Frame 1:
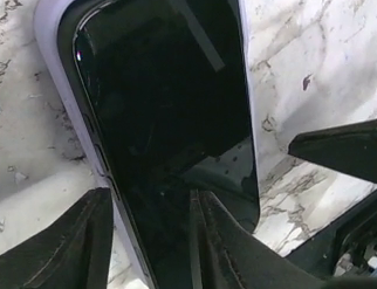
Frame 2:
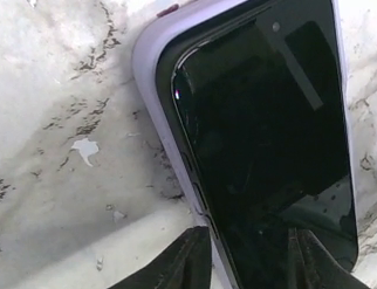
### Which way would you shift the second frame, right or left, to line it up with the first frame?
left

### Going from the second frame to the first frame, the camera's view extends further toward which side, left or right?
right

